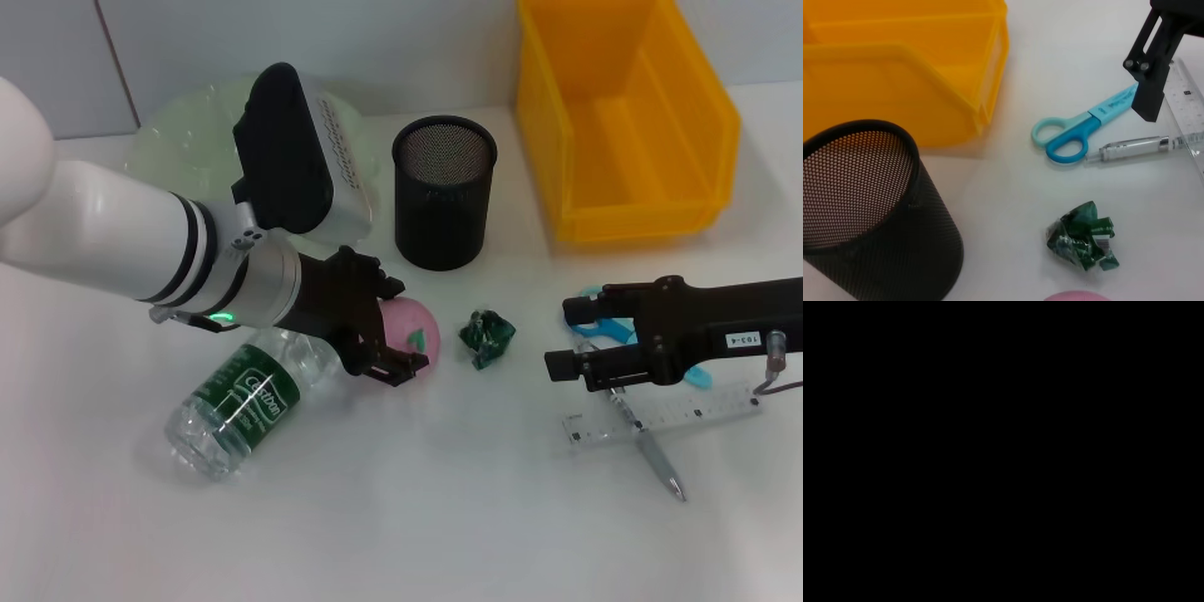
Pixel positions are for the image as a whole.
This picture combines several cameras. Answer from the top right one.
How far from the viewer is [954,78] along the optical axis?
402mm

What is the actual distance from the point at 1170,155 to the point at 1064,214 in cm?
9.6

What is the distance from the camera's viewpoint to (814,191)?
228 mm

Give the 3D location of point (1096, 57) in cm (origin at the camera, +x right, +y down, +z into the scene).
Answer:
(9.8, -9.7, 39.1)

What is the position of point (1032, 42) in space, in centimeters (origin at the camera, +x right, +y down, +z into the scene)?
(3.7, -12.2, 42.6)

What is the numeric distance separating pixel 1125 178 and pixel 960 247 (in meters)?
0.134

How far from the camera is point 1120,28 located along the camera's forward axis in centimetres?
41.3

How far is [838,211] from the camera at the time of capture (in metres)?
0.236

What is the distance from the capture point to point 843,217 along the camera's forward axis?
0.237 m

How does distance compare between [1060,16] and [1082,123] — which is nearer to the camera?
[1082,123]

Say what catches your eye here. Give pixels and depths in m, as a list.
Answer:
- scissors [1082, 125]: 0.323 m
- pen holder [866, 207]: 0.244 m

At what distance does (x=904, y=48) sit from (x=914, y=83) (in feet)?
0.106

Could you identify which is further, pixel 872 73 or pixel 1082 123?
pixel 1082 123

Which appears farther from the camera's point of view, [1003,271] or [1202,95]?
[1202,95]

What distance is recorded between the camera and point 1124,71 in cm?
36.8

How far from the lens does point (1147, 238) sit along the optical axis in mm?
259

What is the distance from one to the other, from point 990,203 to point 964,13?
18.8 cm

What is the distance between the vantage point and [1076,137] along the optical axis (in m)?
0.320
